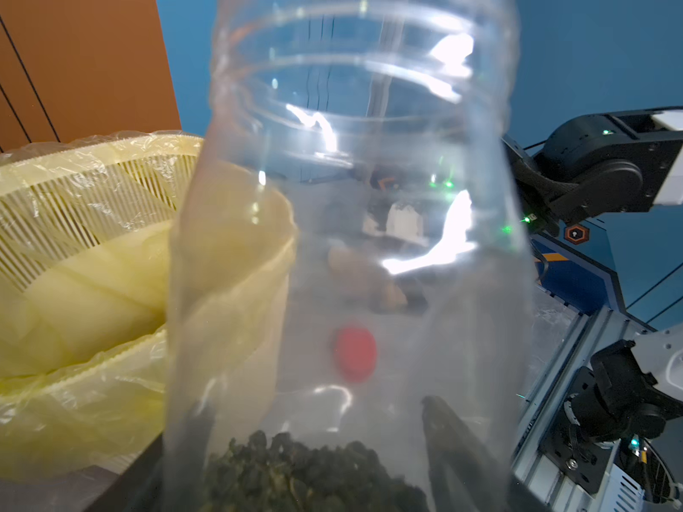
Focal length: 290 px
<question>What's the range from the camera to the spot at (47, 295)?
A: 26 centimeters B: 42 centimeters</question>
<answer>A</answer>
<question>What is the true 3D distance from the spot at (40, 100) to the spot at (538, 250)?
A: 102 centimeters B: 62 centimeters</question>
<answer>A</answer>
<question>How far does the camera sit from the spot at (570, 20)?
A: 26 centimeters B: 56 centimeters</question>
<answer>B</answer>
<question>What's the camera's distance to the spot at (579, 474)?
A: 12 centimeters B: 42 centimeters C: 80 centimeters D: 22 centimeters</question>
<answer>B</answer>
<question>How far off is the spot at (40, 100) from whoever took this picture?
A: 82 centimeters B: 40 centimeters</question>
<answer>B</answer>
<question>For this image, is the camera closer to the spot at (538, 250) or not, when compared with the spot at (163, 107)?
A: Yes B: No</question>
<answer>B</answer>
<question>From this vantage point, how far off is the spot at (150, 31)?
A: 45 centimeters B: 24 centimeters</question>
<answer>A</answer>
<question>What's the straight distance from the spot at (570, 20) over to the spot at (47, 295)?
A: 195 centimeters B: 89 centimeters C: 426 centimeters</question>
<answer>B</answer>
